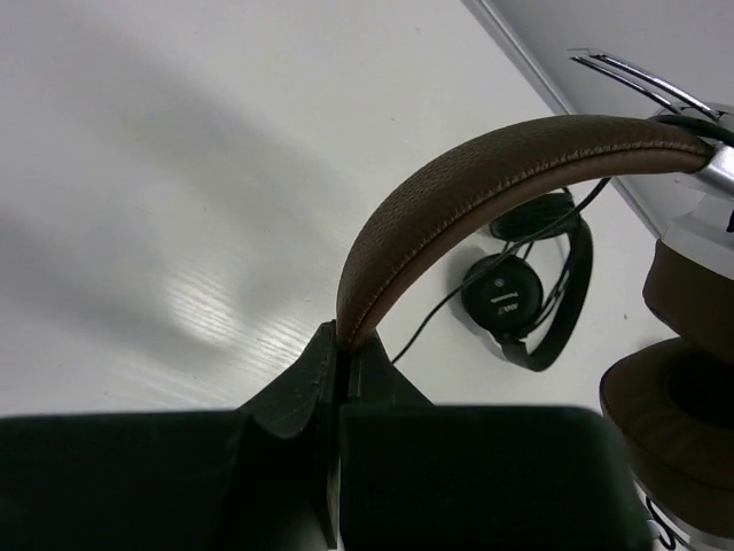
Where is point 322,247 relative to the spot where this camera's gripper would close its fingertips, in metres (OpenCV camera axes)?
(-0.029, -0.039, 0.181)

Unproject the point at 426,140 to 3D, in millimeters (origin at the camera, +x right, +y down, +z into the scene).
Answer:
(46, -114, 380)

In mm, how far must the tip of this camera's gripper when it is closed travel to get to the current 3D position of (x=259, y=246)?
173

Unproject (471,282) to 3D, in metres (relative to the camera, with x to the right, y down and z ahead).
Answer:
(0.086, 0.006, 0.385)

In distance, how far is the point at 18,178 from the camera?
0.754 ft

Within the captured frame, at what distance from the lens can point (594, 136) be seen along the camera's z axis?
0.10 m

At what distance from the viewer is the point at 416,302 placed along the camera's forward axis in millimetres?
383

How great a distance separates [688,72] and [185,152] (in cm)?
47.7

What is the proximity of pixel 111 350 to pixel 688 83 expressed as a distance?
563 mm

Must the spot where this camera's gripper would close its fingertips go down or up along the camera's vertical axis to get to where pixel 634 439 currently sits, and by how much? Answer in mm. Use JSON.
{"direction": "down", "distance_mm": 38}

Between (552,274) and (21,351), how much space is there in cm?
45.9

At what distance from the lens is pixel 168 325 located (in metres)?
0.27

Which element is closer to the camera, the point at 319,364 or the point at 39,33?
the point at 319,364

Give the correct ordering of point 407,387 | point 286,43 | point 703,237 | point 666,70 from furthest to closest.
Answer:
point 666,70 > point 286,43 > point 703,237 > point 407,387

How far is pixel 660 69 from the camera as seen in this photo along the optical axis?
451 mm

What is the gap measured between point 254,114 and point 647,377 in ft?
0.87

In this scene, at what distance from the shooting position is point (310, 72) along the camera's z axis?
31.8cm

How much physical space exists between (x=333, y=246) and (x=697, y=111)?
0.25 metres

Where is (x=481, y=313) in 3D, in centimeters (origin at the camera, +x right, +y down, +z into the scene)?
(9.5, 3.3, 38.9)

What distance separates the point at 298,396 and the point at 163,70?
25.6 cm

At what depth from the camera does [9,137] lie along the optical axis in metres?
0.23

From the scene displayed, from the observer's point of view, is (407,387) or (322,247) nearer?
(407,387)

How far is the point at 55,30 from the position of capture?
0.24 meters

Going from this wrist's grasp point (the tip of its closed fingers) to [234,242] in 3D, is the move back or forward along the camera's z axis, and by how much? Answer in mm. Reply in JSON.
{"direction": "forward", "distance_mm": 145}

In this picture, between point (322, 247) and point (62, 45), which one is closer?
point (62, 45)

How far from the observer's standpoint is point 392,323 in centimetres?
36.9

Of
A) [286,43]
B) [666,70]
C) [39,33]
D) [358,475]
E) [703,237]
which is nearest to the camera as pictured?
[358,475]
